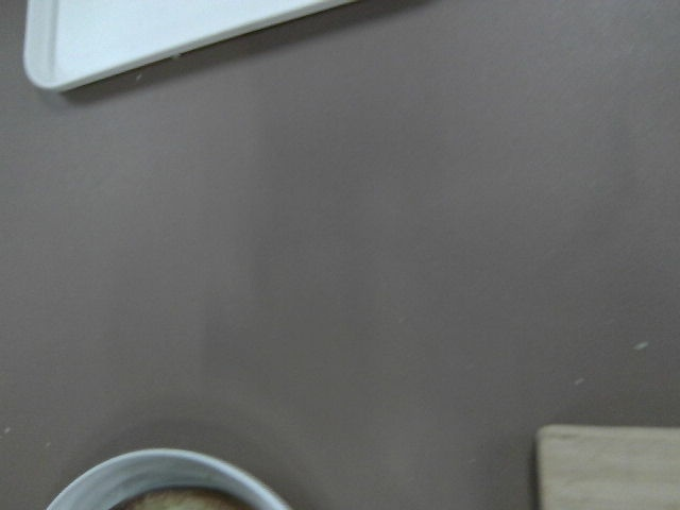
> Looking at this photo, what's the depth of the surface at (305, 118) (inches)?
Approx. 10.8 in
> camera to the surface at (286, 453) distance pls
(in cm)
Approx. 24.6 cm
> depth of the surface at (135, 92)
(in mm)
Approx. 322 mm
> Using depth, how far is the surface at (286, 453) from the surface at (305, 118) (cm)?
Approx. 17.8 cm
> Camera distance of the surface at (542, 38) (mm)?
Approx. 238 mm
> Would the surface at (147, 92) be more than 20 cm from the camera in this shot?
Yes
